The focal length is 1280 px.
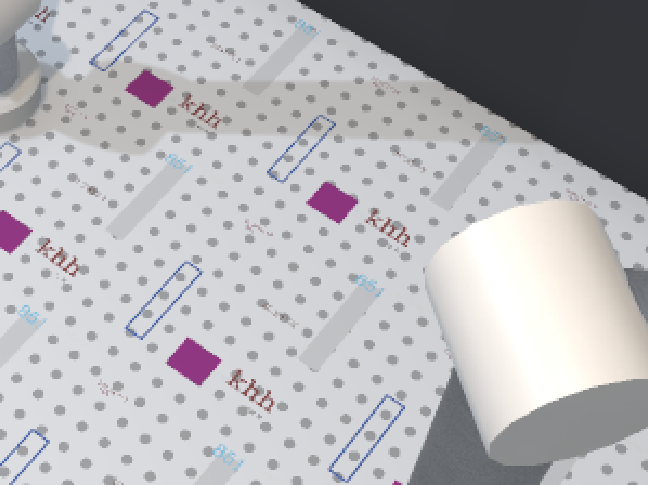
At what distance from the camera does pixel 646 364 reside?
0.433 meters

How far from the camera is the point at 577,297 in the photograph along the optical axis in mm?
440

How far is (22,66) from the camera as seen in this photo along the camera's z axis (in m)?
1.199

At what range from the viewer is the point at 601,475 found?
1095 mm

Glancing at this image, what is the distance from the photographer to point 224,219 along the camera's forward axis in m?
1.178

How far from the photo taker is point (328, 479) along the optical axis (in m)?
1.054

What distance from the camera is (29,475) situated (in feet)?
3.327

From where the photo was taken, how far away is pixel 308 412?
1085 mm

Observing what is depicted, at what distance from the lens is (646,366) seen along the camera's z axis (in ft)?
1.420
